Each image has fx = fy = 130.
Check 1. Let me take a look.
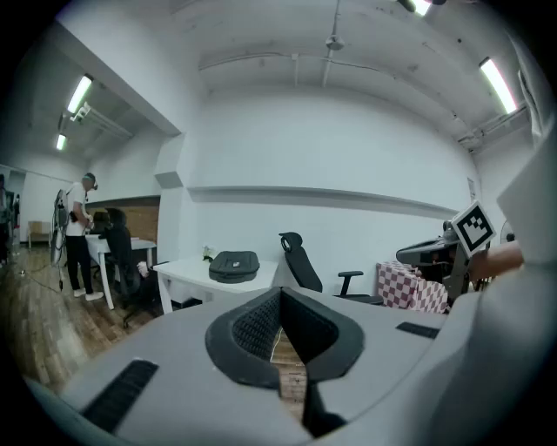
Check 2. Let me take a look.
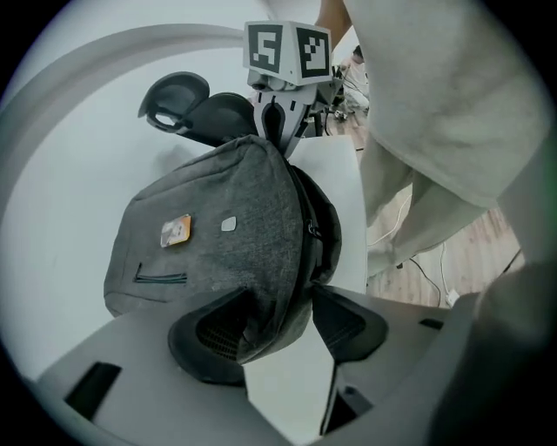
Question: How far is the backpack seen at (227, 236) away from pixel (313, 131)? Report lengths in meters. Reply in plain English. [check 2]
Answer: From the backpack seen at (227, 236) to pixel (313, 131) it is 0.89 metres.

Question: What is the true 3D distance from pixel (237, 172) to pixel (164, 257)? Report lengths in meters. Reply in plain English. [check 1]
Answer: The vector from pixel (237, 172) to pixel (164, 257) has a length of 1.32 metres.

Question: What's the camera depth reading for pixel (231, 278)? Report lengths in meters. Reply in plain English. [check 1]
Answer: The z-distance from the camera to pixel (231, 278) is 0.66 metres.

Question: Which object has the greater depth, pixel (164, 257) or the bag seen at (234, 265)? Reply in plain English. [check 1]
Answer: Between pixel (164, 257) and the bag seen at (234, 265), the greater distance from the camera belongs to pixel (164, 257).

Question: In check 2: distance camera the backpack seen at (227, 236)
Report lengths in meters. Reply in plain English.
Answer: From where the picture was taken, the backpack seen at (227, 236) is about 0.14 metres away.

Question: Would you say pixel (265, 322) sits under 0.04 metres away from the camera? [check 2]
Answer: No

